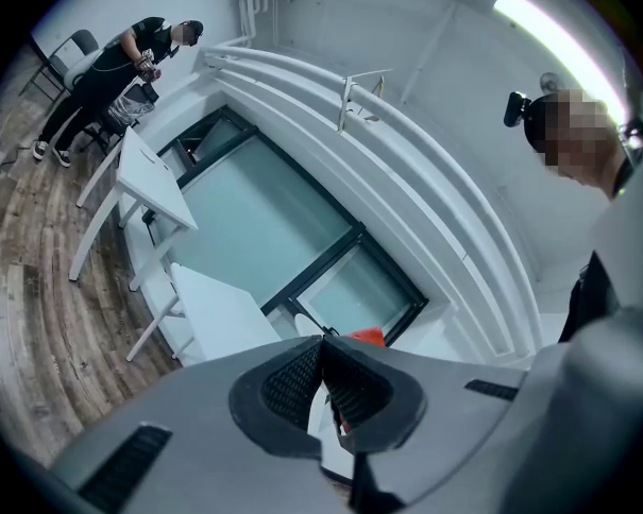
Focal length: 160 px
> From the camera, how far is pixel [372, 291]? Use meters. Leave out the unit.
1.296
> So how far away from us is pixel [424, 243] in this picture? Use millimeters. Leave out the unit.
1120
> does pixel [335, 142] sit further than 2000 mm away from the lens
no
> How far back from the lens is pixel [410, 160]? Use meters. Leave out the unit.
0.800
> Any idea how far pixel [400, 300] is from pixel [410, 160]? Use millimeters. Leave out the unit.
1081
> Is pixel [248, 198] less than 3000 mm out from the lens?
yes
